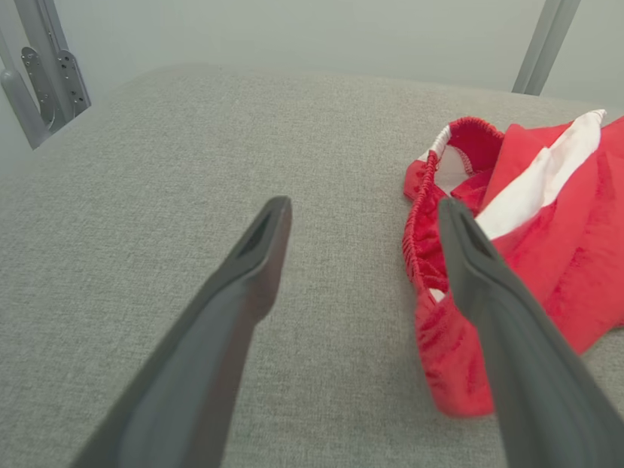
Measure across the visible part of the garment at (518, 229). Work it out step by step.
True size ~ 15.1 cm
Edge pixels: (459, 119), (584, 351)
Size in the image = sqrt((584 - 459)**2 + (351 - 119)**2) = 264 px
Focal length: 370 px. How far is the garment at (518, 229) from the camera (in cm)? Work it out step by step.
Distance from the camera = focal length * true size / size in the image = 370 * 15.1 / 264 = 21.2 cm
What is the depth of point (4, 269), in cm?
20.3
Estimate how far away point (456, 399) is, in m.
0.134
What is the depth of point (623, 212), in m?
0.194
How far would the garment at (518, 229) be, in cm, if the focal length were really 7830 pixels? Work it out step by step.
Distance from the camera = focal length * true size / size in the image = 7830 * 15.1 / 264 = 447.9 cm
